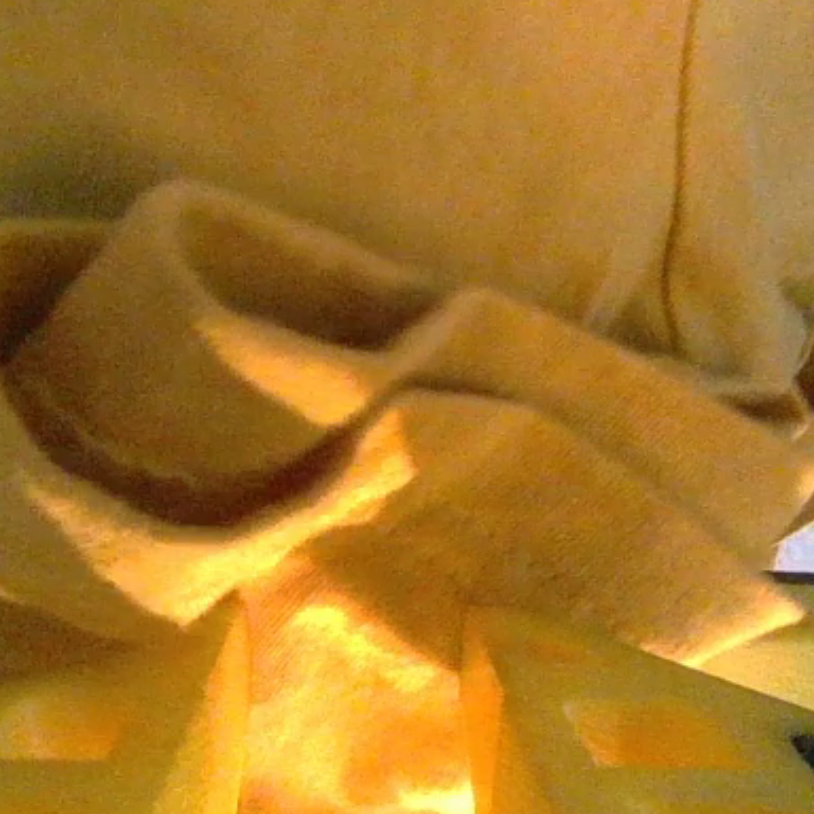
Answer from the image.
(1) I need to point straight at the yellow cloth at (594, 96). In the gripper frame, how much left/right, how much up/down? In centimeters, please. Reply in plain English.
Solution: To line the gripper up with the yellow cloth at (594, 96) in its own frame, it should move 3.1 cm to the right and 5.3 cm up.
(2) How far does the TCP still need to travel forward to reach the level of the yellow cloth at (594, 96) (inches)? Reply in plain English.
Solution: Only counting the approach direction, the yellow cloth at (594, 96) is forward of the fingertip plane by 1.7 in.
